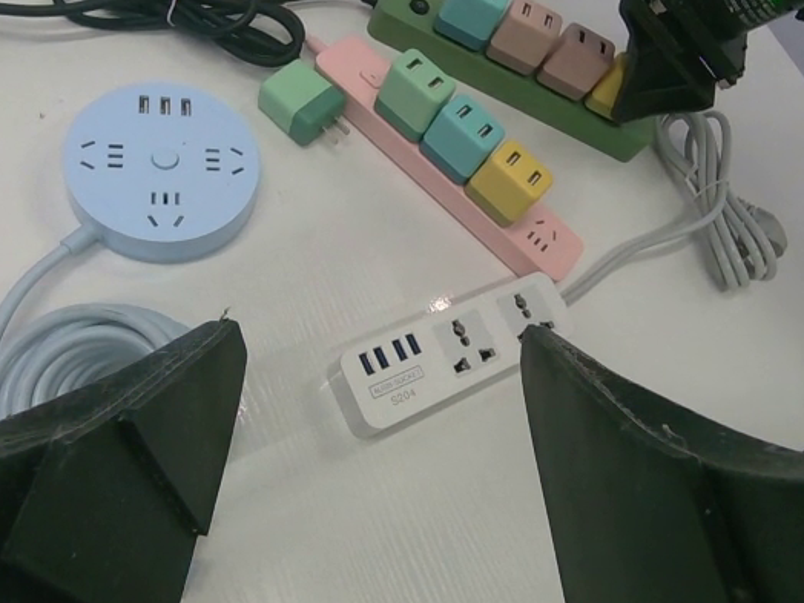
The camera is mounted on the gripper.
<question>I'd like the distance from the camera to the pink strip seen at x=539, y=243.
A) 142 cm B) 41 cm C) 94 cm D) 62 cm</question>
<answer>B)</answer>
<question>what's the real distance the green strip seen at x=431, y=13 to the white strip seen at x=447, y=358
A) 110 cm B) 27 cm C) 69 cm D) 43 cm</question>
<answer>B)</answer>
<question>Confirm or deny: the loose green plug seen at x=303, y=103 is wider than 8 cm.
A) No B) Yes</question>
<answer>A)</answer>
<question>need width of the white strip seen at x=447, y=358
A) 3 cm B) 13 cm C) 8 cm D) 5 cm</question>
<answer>D)</answer>
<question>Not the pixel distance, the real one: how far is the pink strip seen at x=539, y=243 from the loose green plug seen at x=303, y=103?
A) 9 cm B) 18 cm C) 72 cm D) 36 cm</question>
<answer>B)</answer>
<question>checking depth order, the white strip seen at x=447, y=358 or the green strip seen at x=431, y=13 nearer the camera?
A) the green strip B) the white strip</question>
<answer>B)</answer>
